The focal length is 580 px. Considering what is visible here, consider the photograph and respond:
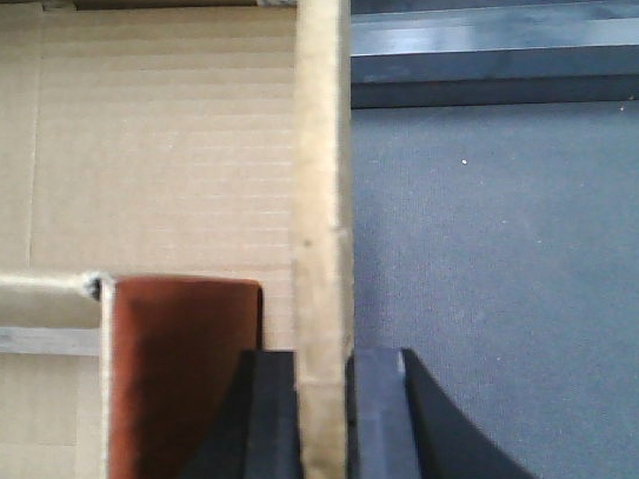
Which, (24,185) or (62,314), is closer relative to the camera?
(62,314)

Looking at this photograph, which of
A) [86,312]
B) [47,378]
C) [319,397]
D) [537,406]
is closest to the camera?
[319,397]

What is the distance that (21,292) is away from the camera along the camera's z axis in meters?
0.123

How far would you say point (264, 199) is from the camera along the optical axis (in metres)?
0.277

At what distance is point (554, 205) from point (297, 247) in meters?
0.584

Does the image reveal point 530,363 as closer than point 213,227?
No

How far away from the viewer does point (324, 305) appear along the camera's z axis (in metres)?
0.081

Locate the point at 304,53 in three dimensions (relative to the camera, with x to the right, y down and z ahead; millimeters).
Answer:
(-2, -28, 88)

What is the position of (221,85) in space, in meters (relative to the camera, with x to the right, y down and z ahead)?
(-0.048, -0.076, 0.286)

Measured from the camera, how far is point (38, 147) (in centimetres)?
29.0

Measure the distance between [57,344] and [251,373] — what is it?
0.602 feet

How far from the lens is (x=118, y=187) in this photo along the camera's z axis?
0.284 m

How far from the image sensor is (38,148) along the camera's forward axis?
0.952 ft

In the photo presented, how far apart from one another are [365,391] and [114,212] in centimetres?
22.2

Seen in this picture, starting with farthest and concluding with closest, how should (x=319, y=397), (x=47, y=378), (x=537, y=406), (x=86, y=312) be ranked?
1. (x=537, y=406)
2. (x=47, y=378)
3. (x=86, y=312)
4. (x=319, y=397)

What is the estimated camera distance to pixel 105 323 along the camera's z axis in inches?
4.30

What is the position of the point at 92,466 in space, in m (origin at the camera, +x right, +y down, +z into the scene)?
(-0.098, 0.098, 0.254)

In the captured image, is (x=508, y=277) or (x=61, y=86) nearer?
(x=61, y=86)

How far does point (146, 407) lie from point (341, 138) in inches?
2.75

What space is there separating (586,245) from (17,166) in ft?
1.659

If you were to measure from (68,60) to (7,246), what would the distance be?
3.80 inches

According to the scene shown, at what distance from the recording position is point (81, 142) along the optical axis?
288mm

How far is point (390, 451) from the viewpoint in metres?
0.081
